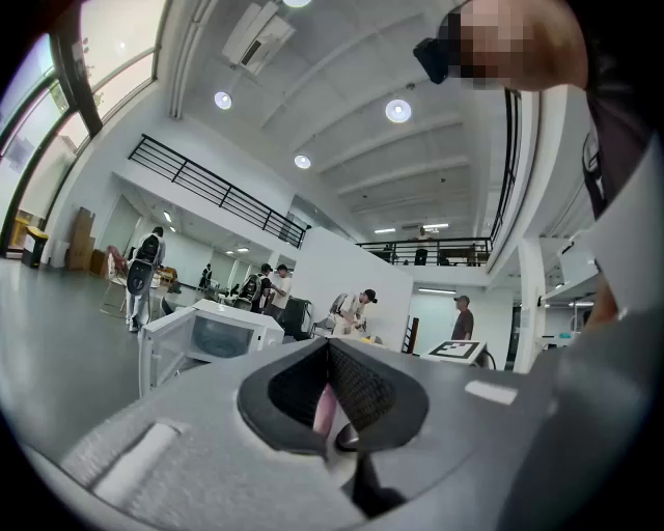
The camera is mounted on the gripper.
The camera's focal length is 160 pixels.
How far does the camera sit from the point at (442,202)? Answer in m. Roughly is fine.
About 4.85 m
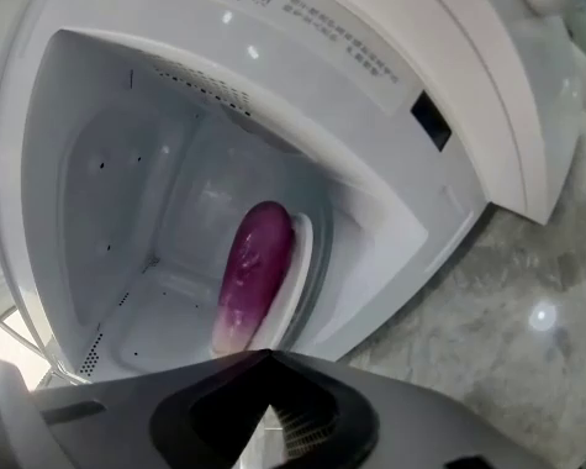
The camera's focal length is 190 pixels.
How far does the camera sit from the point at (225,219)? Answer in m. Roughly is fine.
About 0.32 m
